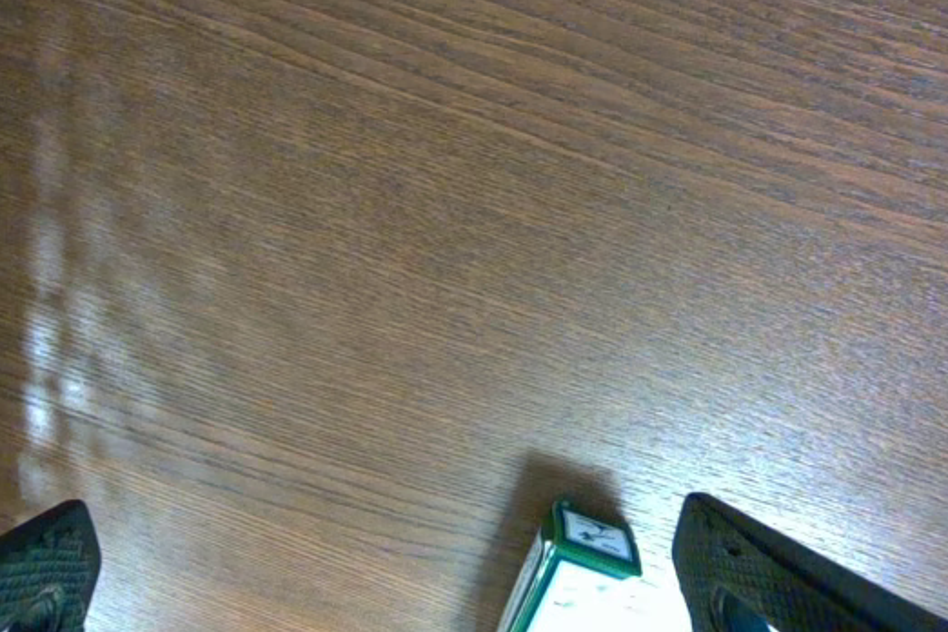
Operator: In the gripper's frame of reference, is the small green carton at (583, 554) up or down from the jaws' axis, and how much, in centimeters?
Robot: down 8.8 centimeters
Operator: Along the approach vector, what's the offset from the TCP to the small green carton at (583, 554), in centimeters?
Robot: approximately 7.5 centimeters
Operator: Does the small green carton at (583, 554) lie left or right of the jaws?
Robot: right
